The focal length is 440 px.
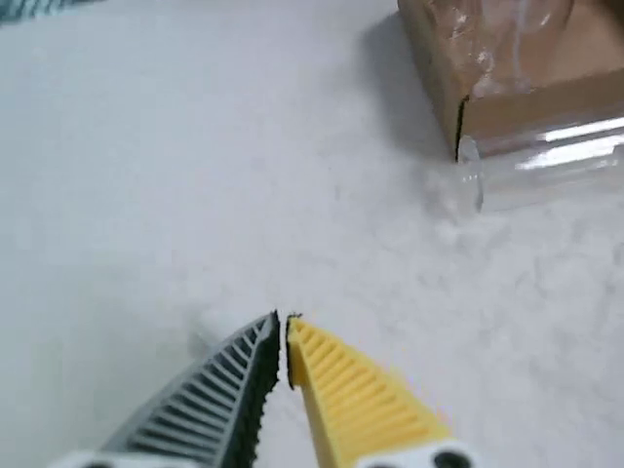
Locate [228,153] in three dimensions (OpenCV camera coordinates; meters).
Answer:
(-0.056, -0.054, 0.291)

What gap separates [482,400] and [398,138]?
0.15m

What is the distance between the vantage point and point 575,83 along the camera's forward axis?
0.665 ft

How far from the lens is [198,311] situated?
0.791 feet

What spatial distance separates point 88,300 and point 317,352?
0.655 feet

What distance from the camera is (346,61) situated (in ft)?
1.01

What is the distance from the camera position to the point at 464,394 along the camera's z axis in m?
0.19

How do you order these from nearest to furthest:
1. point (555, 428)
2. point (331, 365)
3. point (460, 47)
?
point (331, 365) < point (555, 428) < point (460, 47)

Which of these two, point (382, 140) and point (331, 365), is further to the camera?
point (382, 140)

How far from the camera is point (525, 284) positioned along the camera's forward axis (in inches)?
8.30

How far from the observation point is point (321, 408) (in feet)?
0.30

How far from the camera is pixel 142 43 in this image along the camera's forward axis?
1.219 feet

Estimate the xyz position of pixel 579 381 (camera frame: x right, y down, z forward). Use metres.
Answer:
(0.114, 0.062, 0.188)

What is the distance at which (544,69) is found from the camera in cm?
26.0

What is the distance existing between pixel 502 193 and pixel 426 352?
0.10 metres

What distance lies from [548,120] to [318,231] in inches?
5.18

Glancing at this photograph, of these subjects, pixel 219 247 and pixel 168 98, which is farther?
pixel 168 98

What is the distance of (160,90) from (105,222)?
11.6cm

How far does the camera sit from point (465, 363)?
200 millimetres

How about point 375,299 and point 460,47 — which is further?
point 460,47

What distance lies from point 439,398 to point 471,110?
135 mm

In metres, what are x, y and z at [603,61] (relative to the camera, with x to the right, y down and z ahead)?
(0.168, -0.100, 0.253)

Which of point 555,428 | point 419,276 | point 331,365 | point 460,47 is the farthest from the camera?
point 460,47
